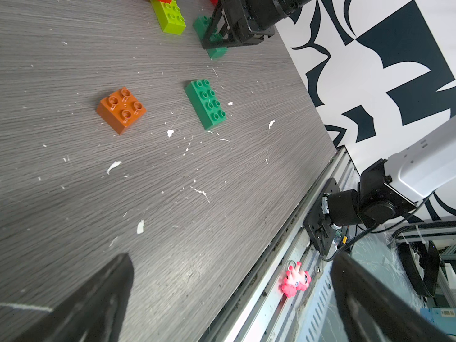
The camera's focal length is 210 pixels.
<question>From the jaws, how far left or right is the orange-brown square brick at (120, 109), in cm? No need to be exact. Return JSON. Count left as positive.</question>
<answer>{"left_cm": 11}</answer>
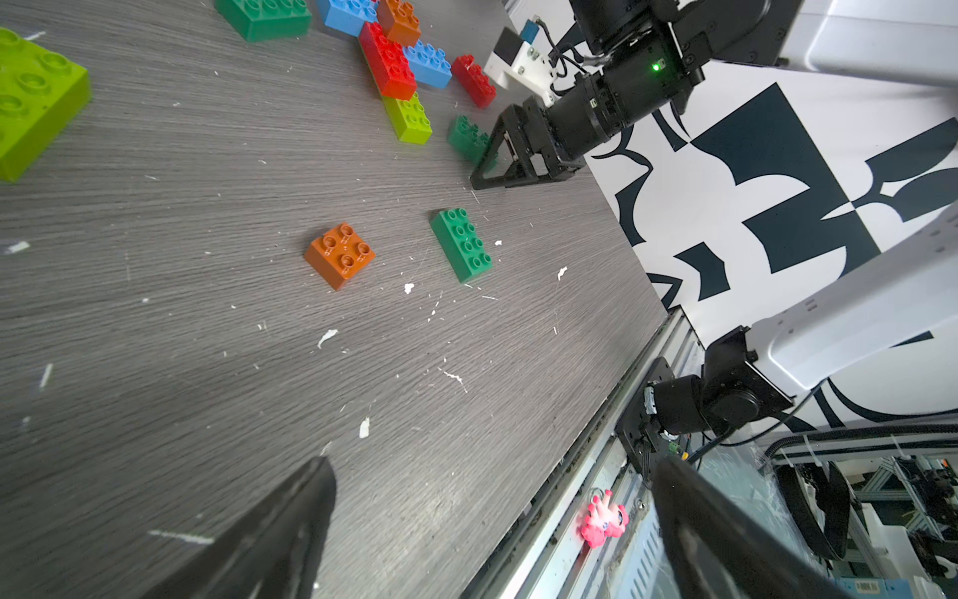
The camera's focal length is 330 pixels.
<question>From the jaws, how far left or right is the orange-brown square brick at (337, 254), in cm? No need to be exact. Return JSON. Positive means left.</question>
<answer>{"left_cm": 10}</answer>
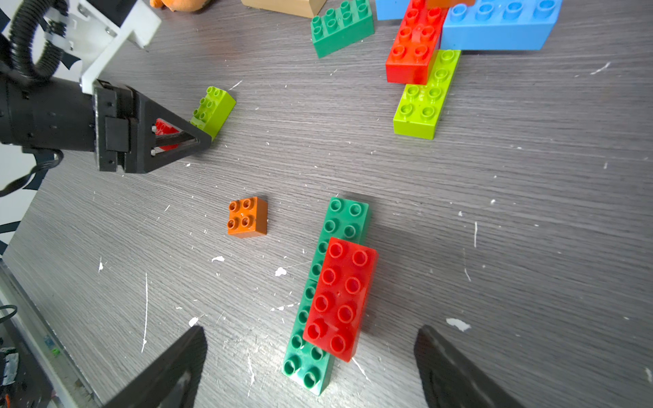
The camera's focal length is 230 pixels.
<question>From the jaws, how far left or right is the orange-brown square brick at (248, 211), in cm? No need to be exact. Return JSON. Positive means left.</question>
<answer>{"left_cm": 6}</answer>
